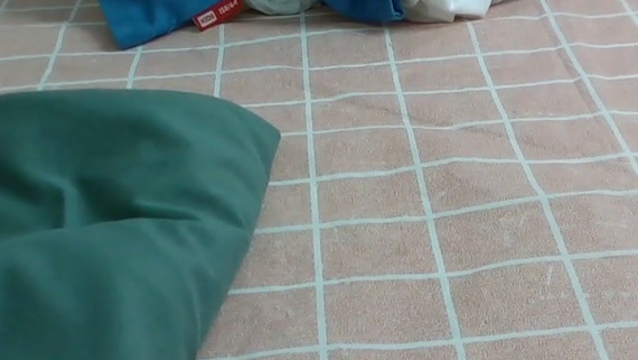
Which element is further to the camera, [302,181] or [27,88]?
[27,88]

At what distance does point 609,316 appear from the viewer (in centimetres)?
36.4

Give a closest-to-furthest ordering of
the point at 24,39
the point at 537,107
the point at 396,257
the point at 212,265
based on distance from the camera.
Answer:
1. the point at 212,265
2. the point at 396,257
3. the point at 537,107
4. the point at 24,39

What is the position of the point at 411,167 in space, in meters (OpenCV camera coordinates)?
(0.042, -0.006, 0.463)

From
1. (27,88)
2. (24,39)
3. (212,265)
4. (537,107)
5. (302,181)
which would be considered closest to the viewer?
(212,265)

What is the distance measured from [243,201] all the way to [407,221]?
2.82 inches

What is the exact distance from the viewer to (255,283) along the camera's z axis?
39.5 centimetres

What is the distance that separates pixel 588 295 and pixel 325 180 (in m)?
0.14

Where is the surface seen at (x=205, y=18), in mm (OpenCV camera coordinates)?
(-67, -95, 609)

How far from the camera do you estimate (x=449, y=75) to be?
1.787 feet

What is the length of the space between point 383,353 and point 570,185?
0.447 ft

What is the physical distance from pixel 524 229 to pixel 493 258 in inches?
0.97

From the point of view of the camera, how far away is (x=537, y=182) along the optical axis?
445 millimetres

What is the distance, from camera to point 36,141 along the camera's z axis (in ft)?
1.33

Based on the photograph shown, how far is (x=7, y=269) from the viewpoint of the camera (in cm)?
31.9

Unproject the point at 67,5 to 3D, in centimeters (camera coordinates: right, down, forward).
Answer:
(-16.3, -11.3, 66.9)

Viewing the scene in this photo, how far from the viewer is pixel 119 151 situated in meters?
0.40

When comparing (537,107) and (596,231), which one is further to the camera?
(537,107)

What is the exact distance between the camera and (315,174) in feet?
1.52

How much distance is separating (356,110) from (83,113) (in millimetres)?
153

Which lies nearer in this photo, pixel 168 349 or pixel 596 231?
pixel 168 349

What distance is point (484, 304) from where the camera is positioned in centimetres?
37.5

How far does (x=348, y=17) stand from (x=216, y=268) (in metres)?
0.29
